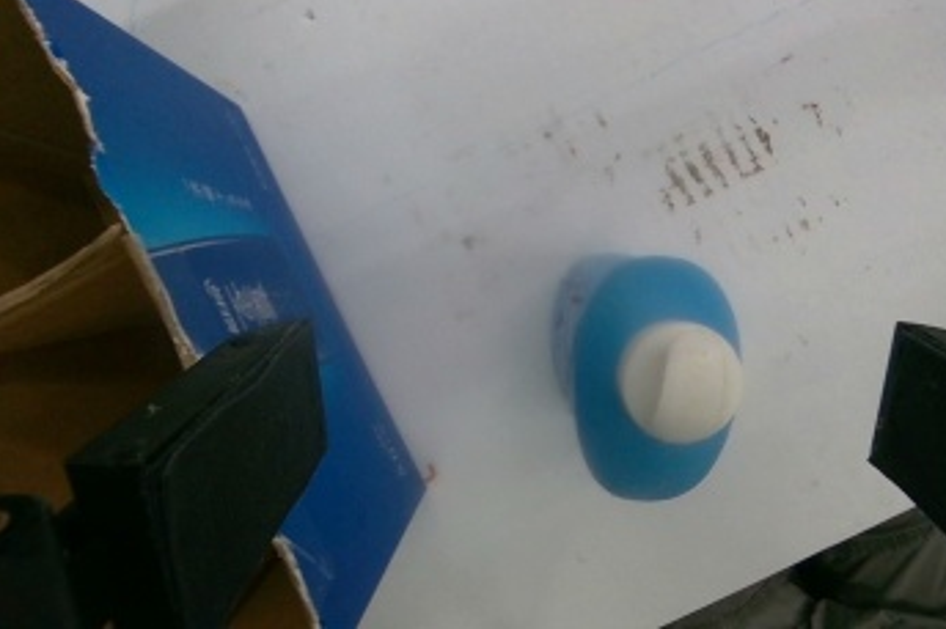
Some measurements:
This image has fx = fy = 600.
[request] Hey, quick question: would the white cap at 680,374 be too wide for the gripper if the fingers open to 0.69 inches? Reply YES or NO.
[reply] YES
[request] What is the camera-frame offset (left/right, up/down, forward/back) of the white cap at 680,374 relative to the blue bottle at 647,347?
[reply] 0.3 inches to the right / 0.3 inches down / 0.3 inches back
